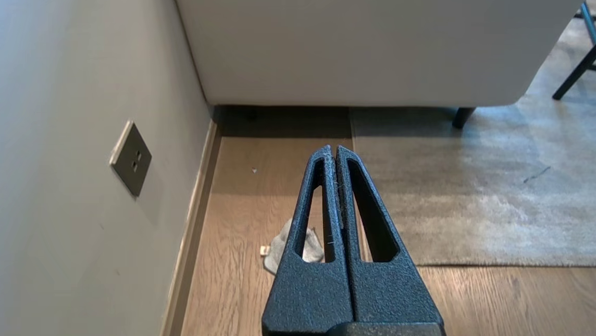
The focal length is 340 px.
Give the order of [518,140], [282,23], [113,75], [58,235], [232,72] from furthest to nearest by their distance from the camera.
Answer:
[518,140], [232,72], [282,23], [113,75], [58,235]

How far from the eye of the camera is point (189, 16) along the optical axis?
0.72 m

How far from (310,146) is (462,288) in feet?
1.77

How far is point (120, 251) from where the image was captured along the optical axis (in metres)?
0.49

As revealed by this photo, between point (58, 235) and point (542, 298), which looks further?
point (542, 298)

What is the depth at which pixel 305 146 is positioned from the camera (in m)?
1.01

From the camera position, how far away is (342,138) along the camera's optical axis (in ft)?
3.37

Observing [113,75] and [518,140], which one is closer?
[113,75]

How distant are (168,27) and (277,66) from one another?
0.26 metres

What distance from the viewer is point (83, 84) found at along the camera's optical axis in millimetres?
408

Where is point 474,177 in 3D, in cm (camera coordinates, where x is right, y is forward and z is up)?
(49.2, 93.2, -2.7)

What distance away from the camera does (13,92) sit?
311 mm

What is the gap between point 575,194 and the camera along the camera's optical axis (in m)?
0.89

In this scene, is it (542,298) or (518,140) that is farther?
(518,140)

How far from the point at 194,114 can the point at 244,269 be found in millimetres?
389

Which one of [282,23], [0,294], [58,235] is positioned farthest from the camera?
[282,23]

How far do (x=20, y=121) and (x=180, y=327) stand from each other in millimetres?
531

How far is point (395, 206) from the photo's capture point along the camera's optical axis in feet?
2.86

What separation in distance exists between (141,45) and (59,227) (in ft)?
1.06

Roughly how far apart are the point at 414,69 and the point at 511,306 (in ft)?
1.90

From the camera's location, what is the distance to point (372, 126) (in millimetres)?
1053

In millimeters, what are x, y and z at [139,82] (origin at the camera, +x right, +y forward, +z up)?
(-252, 548, 136)

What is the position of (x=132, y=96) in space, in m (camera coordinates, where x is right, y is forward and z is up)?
(-0.252, 0.525, 0.108)
